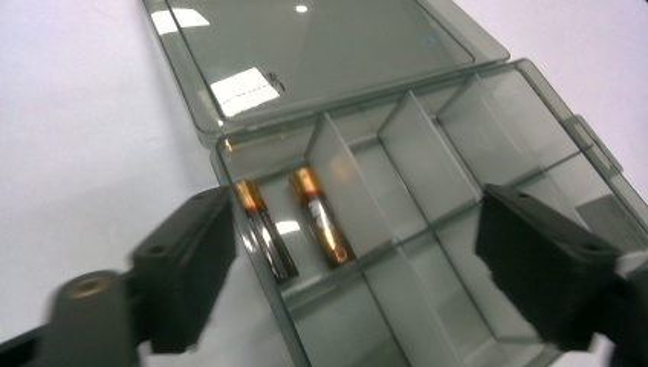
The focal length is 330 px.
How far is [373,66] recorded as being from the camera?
223 mm

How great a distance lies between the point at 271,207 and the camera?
0.16 meters

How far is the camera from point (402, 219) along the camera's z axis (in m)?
0.18

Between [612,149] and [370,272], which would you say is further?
[612,149]

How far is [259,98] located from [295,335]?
0.13 m

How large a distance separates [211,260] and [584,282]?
77 millimetres

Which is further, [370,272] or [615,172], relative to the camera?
[615,172]

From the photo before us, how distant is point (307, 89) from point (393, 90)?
61mm

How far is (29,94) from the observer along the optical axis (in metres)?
0.16

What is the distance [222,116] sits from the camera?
17.8cm

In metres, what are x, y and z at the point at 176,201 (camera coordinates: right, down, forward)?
(-0.069, 0.008, 0.154)

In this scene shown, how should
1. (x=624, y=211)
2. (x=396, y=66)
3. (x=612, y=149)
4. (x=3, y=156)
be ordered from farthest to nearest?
(x=612, y=149) → (x=396, y=66) → (x=624, y=211) → (x=3, y=156)

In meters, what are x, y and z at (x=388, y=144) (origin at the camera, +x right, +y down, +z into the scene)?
(0.037, -0.022, 0.190)

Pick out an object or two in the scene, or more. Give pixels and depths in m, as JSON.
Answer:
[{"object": "box", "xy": [428, 161], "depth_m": 0.166}]

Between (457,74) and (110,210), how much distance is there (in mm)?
184

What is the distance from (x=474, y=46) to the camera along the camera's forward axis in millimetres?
262

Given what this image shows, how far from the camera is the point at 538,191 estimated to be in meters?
0.17

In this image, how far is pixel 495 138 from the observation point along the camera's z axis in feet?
0.60
